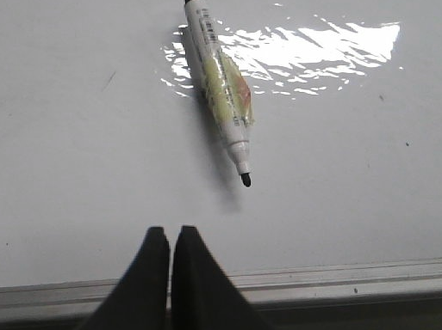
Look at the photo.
(1) Fingertips: closer than 30 cm to the whiteboard at [26, 119]?
A. No
B. Yes
Solution: B
(2) Does the uncapped marker at [218, 88] appear on the right-hand side relative to the gripper?
A. Yes
B. No
Solution: A
(3) How far in the gripper's pointing direction does the uncapped marker at [218, 88] lie beyond the fingertips?
A. 23.5 cm
B. 9.9 cm
C. 15.2 cm
D. 36.2 cm
Solution: C
